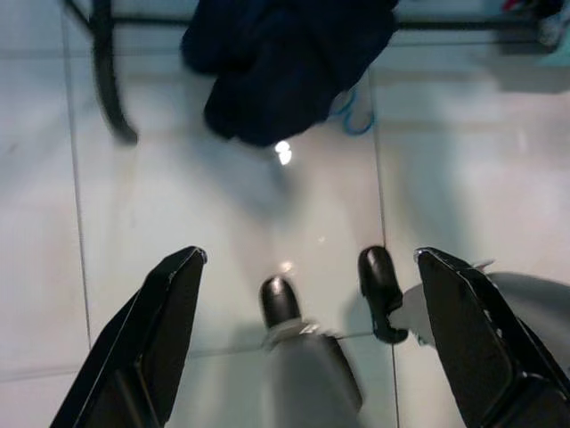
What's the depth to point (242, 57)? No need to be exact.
Approx. 465 millimetres.

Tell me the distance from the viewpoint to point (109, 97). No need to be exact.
Approx. 507 millimetres.

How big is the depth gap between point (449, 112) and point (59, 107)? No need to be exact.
Approx. 167 millimetres.

